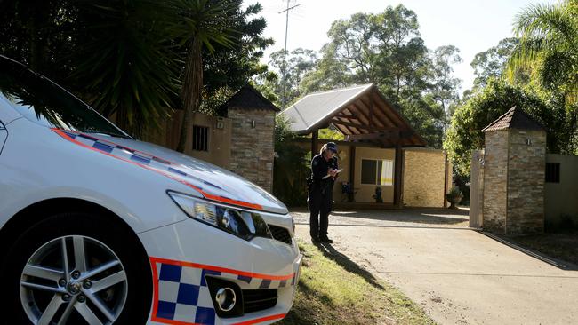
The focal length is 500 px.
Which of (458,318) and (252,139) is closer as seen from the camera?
(458,318)

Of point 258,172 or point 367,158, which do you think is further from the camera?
point 367,158

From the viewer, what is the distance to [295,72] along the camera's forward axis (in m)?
54.5

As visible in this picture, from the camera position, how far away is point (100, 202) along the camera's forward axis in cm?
246

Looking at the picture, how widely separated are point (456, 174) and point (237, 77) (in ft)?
60.8

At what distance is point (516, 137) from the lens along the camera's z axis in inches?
429

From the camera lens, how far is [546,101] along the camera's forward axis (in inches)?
644

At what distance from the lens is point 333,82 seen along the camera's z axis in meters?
43.2

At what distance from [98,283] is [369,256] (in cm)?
580

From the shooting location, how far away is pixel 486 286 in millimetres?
6379

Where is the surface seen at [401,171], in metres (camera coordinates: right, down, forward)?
(4.38, 0.36, 19.42)

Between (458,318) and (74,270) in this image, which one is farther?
(458,318)

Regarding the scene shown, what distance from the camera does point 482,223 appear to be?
11.4m

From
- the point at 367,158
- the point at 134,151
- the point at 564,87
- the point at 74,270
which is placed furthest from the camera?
the point at 367,158

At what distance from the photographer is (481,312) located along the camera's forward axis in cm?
530

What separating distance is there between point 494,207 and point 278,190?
8134mm

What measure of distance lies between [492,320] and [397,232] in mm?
5212

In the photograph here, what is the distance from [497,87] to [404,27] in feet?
75.2

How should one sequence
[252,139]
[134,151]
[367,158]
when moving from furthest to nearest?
1. [367,158]
2. [252,139]
3. [134,151]

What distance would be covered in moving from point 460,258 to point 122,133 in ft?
20.3

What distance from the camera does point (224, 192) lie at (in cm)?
273

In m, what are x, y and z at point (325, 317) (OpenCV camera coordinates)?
(0.33, 1.37, 4.42)

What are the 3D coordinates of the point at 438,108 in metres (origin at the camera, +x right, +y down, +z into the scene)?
(12.00, -4.31, 39.94)
